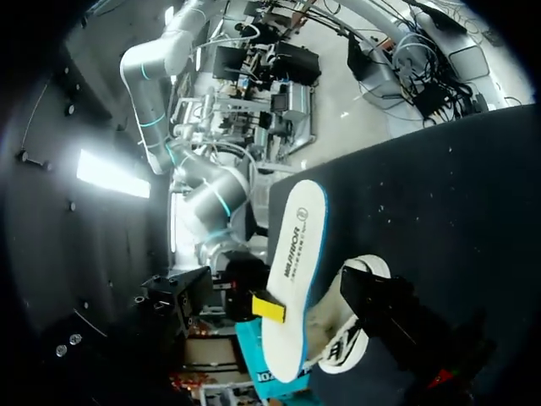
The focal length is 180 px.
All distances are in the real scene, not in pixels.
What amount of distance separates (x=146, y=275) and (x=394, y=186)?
18.393ft

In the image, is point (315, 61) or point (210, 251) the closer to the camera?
point (210, 251)

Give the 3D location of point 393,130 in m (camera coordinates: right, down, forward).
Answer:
(0.673, -0.446, 0.794)

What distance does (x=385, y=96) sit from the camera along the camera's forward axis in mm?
673

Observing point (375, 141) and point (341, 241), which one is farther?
point (375, 141)

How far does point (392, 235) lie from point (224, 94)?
212.8 cm

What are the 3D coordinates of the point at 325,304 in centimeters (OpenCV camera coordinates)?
(8.5, 16.5, 26.7)

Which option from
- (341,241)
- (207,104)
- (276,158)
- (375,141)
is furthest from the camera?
(276,158)

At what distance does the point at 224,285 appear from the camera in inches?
8.73

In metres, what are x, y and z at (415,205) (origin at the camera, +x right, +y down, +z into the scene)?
(0.182, -0.003, 0.182)

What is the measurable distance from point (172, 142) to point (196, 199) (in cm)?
35.8

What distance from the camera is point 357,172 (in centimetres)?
29.2

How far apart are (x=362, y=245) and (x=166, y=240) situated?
18.057 feet

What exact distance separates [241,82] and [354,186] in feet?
7.775

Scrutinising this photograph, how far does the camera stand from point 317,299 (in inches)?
15.06

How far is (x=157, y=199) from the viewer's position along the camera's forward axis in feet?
14.232

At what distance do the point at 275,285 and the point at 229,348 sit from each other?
441.8cm

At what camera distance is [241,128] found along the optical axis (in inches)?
148.99

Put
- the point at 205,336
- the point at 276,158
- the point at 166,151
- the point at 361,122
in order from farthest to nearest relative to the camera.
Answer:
the point at 205,336 → the point at 276,158 → the point at 361,122 → the point at 166,151

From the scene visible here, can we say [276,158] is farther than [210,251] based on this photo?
Yes

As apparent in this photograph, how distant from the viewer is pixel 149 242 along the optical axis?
4.177 m

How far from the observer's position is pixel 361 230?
27.8cm

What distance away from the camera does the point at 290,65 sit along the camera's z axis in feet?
4.902
